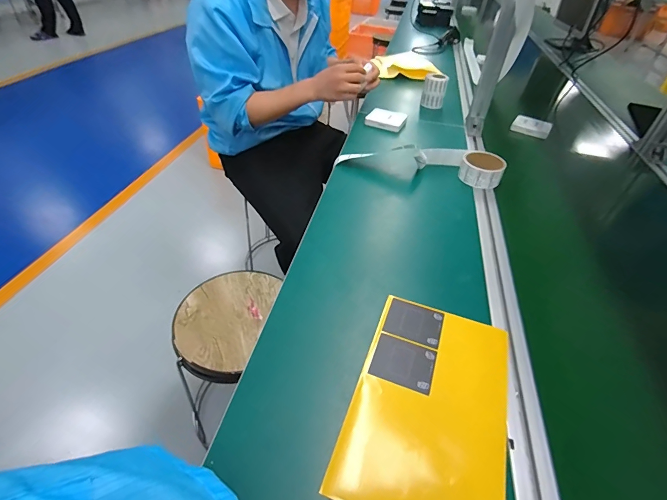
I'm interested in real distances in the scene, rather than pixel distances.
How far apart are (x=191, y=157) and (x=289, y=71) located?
1.25 meters

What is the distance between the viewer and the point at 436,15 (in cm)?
208.9

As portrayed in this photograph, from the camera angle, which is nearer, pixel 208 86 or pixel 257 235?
pixel 208 86

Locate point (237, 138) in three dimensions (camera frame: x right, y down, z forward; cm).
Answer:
(-27.3, -31.7, 103.3)

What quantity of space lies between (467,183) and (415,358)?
1.485 feet

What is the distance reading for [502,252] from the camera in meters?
0.63

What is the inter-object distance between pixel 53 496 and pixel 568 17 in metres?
2.37

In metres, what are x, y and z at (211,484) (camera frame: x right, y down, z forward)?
(-0.088, 0.170, 0.263)

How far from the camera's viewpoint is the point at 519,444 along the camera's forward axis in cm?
38.1

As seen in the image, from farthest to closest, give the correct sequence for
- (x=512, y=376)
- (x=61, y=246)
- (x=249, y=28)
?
(x=61, y=246) → (x=249, y=28) → (x=512, y=376)

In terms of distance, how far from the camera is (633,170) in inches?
38.41

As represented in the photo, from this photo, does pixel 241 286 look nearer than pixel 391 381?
No

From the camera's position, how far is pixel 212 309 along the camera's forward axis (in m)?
0.84

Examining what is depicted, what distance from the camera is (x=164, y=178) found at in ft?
6.57

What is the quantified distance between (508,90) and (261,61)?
1.78 metres

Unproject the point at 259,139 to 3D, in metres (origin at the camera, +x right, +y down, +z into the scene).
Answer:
(-0.220, -0.329, 1.083)

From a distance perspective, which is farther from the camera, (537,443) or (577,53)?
(577,53)

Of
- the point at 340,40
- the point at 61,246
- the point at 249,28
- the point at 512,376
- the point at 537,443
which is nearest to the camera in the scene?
the point at 537,443

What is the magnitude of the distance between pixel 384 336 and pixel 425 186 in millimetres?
424

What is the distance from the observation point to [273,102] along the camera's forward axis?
0.95 metres

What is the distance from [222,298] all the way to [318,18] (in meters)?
0.82

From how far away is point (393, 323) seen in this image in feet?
1.60

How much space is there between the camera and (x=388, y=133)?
0.94 metres
